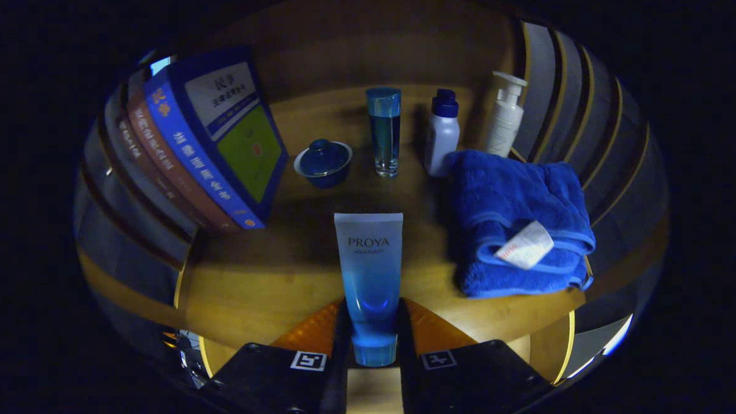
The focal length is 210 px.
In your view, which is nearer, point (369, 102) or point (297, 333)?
point (297, 333)

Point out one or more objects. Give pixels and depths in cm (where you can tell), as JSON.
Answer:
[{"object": "wooden countertop", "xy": [263, 285], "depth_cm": 19.3}, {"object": "blue cap", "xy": [445, 107], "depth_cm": 19.2}, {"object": "tall blue glass bottle", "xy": [384, 131]}, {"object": "white pump bottle", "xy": [506, 116], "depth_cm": 19.6}, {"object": "wooden back wall", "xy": [356, 46]}, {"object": "blue-and-white cosmetic tube", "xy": [370, 279], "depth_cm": 10.3}]

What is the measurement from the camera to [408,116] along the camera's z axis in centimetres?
29.1

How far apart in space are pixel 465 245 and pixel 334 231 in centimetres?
14.1

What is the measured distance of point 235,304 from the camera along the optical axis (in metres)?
0.18

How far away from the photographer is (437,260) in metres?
0.20

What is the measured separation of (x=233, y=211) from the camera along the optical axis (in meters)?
0.21

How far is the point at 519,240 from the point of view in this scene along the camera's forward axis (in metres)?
0.12

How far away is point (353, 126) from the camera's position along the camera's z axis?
306mm

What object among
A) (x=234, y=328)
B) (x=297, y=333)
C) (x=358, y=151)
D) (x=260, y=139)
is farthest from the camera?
(x=358, y=151)

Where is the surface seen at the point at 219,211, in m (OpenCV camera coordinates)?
(-0.185, 0.004, 0.209)

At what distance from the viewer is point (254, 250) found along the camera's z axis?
22.5 centimetres

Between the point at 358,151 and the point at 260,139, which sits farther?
the point at 358,151

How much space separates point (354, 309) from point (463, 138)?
0.35 meters

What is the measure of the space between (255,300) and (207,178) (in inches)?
6.25

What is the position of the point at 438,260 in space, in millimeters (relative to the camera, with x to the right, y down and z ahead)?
(73, 63, 198)

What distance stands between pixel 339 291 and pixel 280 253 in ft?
0.29

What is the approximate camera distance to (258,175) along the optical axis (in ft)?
0.79
